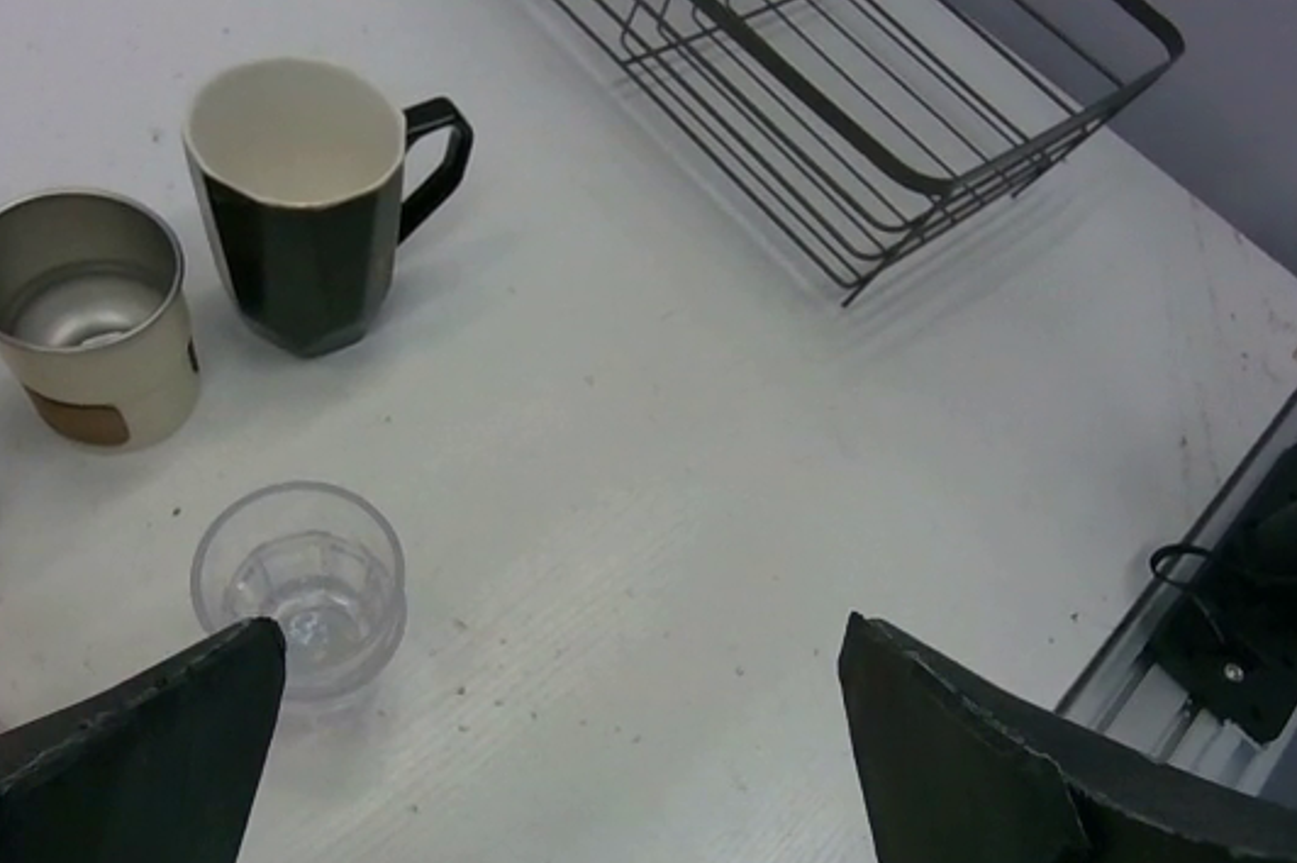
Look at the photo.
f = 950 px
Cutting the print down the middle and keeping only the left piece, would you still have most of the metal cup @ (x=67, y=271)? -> yes
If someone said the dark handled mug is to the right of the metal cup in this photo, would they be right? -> yes
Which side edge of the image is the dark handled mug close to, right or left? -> left
